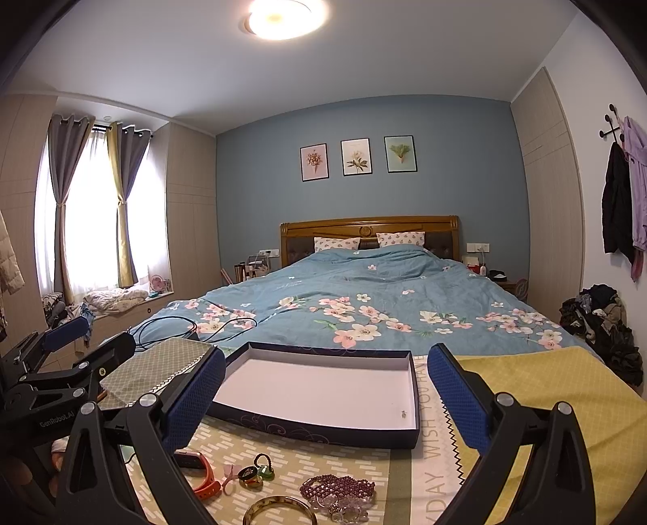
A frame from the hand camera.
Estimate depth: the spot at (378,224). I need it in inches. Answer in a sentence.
From the viewpoint of this photo, the spot at (378,224) is 90.8 inches away.
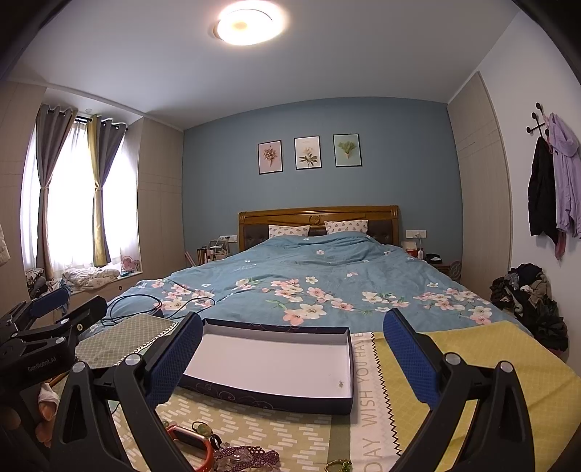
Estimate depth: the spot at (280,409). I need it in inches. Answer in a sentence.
From the viewpoint of this photo, the spot at (280,409) is 8.8 inches away.
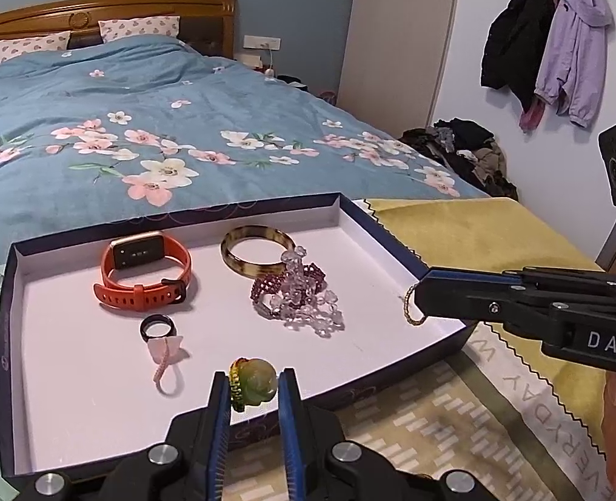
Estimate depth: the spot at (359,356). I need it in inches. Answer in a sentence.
From the viewpoint of this photo, the spot at (359,356) is 9.4 inches away.
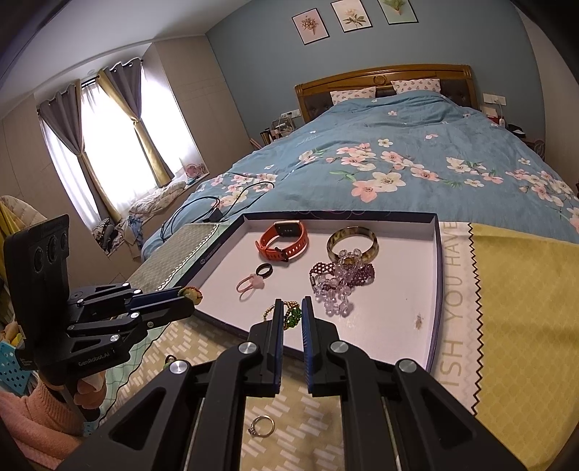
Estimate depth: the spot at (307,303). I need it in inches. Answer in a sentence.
From the viewpoint of this photo, the spot at (307,303) is 4.4 inches away.
